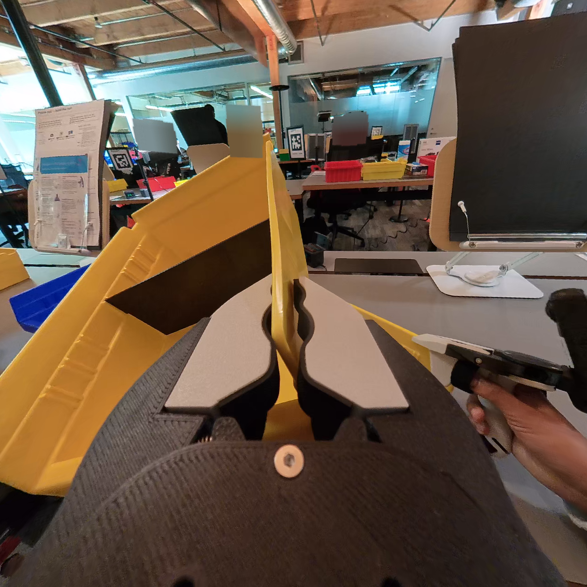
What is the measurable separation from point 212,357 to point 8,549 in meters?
0.62

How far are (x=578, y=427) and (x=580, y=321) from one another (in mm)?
215

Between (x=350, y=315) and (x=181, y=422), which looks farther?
(x=350, y=315)

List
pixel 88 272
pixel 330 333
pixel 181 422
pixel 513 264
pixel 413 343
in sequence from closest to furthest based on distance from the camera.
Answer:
pixel 181 422, pixel 330 333, pixel 88 272, pixel 413 343, pixel 513 264

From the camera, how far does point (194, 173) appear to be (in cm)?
281.7

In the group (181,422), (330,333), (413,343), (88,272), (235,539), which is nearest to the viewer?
(235,539)

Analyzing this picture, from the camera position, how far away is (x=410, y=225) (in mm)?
3209

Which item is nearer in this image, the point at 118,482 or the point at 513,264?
the point at 118,482

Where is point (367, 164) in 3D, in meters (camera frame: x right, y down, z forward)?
(0.530, -0.926, 1.761)

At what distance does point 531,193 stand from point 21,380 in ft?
2.59

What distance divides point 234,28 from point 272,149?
5.58 m

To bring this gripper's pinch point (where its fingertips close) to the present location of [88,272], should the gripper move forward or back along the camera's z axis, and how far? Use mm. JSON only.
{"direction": "forward", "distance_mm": 100}

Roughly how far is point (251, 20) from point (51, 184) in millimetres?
5853

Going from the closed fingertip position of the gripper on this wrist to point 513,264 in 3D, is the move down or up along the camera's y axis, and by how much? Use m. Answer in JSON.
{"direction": "up", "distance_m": 0.065}

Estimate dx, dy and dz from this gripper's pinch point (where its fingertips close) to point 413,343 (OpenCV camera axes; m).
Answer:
(0.174, 0.081, 0.209)

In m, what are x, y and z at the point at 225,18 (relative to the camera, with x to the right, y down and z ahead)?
(-1.003, -4.079, 3.649)

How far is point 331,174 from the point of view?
1797 millimetres

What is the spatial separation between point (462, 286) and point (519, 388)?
0.43 metres

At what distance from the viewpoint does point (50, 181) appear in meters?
0.77

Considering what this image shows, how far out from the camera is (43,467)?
0.16 metres

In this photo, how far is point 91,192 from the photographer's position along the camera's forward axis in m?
0.72

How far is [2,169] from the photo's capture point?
2631 millimetres

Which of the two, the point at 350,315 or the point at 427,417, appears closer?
the point at 427,417

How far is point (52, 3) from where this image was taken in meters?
4.33

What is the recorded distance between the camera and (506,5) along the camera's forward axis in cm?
468.9

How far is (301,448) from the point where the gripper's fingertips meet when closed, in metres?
0.10

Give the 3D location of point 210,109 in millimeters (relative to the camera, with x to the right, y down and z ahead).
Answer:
(-528, -1173, 1574)
